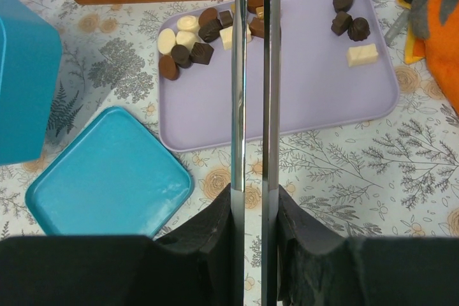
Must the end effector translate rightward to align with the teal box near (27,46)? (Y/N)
N
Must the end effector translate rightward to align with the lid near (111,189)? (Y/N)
N
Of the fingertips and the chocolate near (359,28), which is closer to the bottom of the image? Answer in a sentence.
The fingertips are closer to the bottom edge than the chocolate near (359,28).
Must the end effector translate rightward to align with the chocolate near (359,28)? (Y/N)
Y
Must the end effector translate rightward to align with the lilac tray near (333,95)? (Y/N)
Y
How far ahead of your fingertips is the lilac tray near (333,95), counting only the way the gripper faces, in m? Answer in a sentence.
Counting only the direction the gripper points, the lilac tray near (333,95) is ahead of the jaw tips by 0.201 meters.
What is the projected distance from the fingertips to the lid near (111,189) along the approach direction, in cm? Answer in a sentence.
The along-axis distance from the fingertips to the lid near (111,189) works out to 11.8 centimeters.
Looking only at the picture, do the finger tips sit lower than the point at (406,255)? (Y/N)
N.
